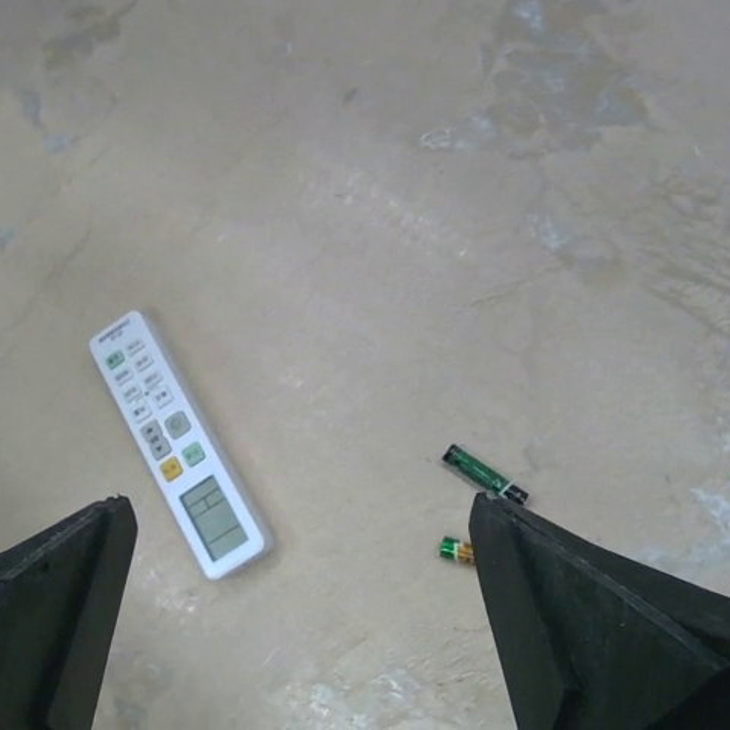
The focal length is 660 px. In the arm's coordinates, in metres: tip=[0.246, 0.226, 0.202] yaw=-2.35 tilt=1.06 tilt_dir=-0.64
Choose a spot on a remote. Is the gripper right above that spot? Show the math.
Remote: at (192, 472)
Where the gripper would land: (399, 513)
Error right in the picture ≈ -0.102 m
Error up in the picture ≈ 0.020 m
Picture right, in the arm's axes = (cos(yaw), sin(yaw)) = (cos(-2.35), sin(-2.35)) = (-0.703, -0.711)
Picture up, in the arm's axes = (-sin(yaw), cos(yaw)) = (0.711, -0.703)
Move = error right × picture right + error up × picture up = -0.102 × (-0.703, -0.711) + 0.020 × (0.711, -0.703) = (0.086, 0.058) m
Target = tip + move = (0.246, 0.226) + (0.086, 0.058) = (0.332, 0.284) m
Length of the move = √(0.086² + 0.058²) = 0.104 m
Lined up (within 0.02 m)? 0.104 ≥ 0.02, so no
